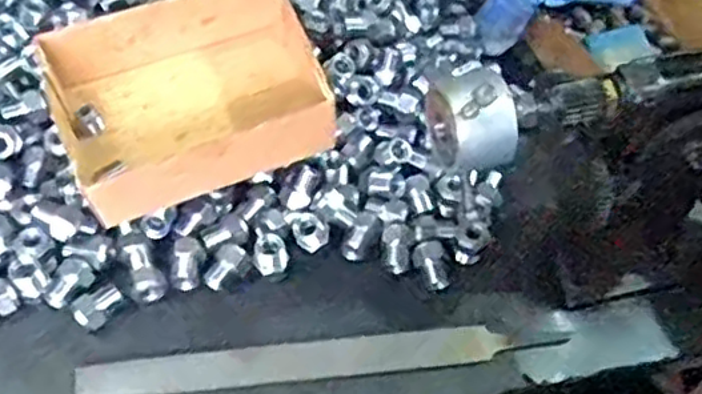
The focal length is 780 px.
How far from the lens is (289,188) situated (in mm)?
526

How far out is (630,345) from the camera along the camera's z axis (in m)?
0.51

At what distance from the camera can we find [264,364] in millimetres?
483

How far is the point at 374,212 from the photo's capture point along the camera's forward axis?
52.6 cm

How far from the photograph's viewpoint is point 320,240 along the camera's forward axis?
0.51m

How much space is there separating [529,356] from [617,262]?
0.291 feet

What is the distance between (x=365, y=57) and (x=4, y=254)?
0.913 ft

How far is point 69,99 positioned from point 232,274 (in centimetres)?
15.1

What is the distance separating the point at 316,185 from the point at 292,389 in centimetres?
13.6

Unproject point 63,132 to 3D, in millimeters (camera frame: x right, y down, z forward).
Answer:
(-181, -40, 503)

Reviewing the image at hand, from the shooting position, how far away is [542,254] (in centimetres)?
52.1

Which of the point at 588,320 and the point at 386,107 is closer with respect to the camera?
the point at 588,320

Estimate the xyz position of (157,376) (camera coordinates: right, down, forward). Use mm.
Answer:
(-117, 109, 471)

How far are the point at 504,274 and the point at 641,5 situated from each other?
30.3cm

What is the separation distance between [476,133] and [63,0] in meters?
0.40

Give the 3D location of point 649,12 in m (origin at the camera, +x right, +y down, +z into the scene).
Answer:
(0.255, -0.156, 0.674)

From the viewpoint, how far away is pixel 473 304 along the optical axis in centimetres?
50.8

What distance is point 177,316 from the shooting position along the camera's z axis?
0.49m

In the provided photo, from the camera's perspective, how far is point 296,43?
52.8 cm
